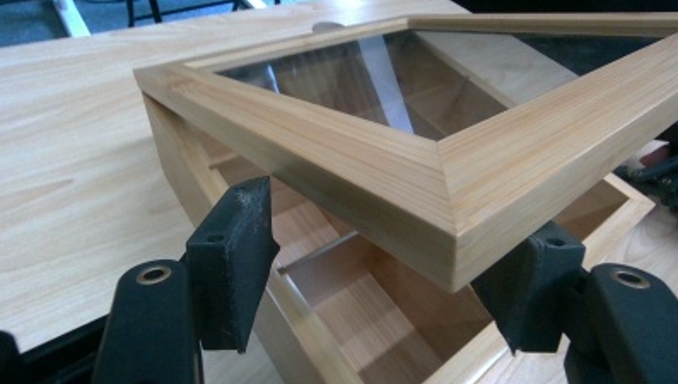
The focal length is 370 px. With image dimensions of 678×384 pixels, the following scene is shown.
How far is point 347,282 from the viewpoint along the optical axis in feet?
0.75

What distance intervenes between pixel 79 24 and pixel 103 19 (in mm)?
133

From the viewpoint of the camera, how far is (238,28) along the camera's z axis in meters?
0.43

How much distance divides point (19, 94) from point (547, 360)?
445mm

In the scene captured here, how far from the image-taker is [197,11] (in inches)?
59.17

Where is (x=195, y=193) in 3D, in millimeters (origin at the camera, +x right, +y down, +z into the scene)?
(-78, 1, 200)

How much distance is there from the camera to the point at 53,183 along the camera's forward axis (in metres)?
0.25

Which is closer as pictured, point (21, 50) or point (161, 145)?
point (161, 145)

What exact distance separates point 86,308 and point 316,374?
150mm

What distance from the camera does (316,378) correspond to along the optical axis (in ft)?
0.45

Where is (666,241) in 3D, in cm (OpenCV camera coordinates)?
(27.7, 4.2, 31.6)

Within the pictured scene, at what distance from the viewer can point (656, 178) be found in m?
0.28

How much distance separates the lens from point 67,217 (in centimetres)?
23.8

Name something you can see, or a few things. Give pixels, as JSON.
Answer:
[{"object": "glazed lid", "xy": [450, 173]}]

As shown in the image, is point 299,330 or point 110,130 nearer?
point 299,330

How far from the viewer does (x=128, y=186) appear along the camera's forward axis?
262 mm

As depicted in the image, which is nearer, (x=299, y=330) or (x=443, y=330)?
(x=299, y=330)

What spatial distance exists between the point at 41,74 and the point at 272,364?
329mm
